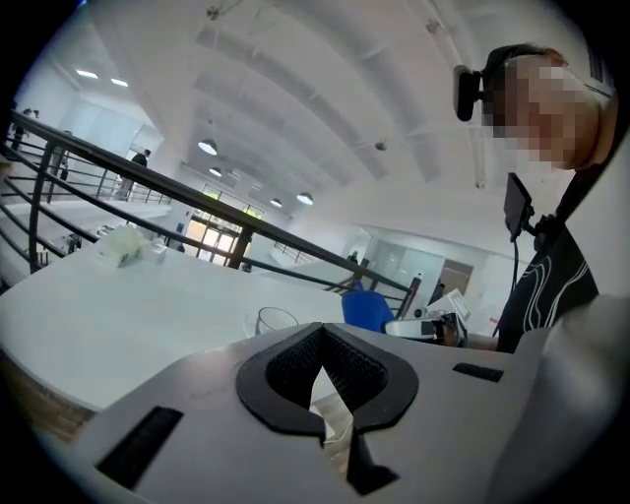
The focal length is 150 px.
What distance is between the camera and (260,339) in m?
0.077

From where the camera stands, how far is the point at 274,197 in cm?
644.0

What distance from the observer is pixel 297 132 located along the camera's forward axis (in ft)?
10.860

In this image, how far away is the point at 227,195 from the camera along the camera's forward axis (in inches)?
231.51

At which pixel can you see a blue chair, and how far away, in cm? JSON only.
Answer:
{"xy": [370, 309], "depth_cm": 19.4}

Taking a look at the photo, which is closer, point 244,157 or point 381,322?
point 381,322

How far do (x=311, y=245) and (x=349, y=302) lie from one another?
77.8 cm

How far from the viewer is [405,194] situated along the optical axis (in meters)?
3.276

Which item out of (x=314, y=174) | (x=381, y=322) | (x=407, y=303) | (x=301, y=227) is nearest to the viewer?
(x=381, y=322)

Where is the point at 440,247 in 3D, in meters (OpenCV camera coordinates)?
(3.391, -0.123, 3.498)

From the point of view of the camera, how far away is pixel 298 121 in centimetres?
296.6

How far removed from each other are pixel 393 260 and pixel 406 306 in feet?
8.259

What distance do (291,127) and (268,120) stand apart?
0.683m

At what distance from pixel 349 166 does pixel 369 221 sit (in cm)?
177.6

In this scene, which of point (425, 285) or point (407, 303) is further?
point (425, 285)

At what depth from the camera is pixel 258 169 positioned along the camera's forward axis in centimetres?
537.5

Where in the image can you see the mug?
(276, 320)

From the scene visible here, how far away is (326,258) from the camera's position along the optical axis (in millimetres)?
1073

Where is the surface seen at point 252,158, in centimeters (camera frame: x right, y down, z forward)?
(-247.1, -346.3, 475.0)
